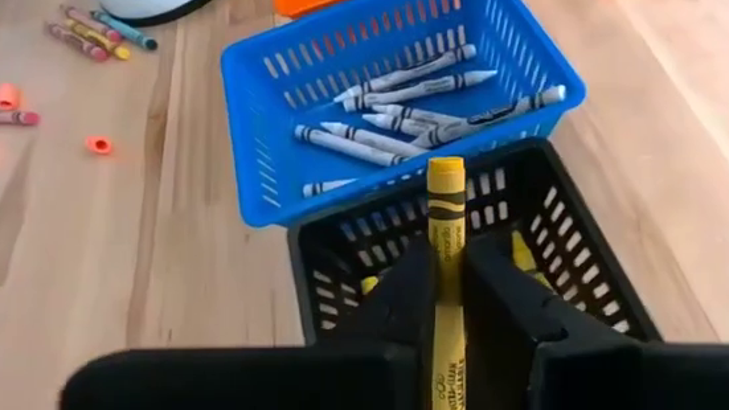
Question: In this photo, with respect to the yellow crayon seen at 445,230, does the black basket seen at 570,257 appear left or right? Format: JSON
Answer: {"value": "right"}

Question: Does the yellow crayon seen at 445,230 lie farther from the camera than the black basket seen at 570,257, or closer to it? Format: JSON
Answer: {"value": "closer"}

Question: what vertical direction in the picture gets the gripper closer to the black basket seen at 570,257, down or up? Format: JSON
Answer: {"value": "down"}

